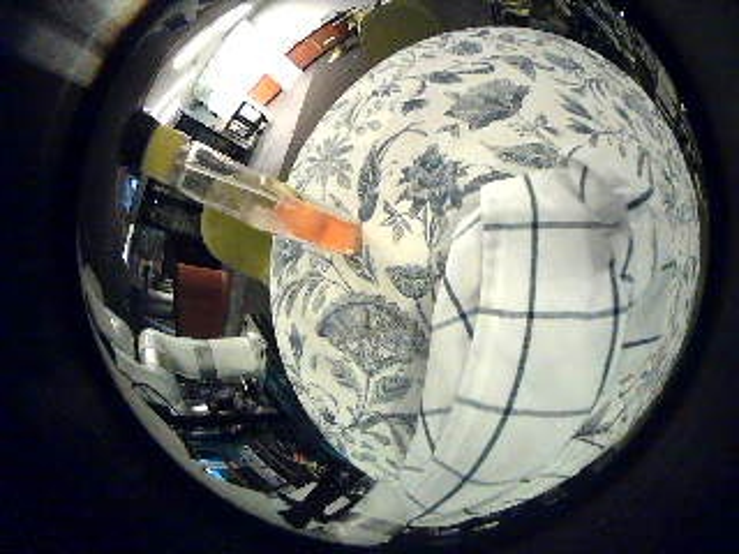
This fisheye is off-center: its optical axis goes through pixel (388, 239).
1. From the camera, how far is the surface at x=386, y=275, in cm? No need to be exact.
16 cm
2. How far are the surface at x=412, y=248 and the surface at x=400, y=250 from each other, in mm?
12 mm
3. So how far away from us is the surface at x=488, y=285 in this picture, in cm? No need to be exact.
10 cm
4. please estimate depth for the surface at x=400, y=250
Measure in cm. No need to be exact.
16 cm
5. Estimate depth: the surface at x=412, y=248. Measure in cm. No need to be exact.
16 cm
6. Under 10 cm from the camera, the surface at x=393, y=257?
nope
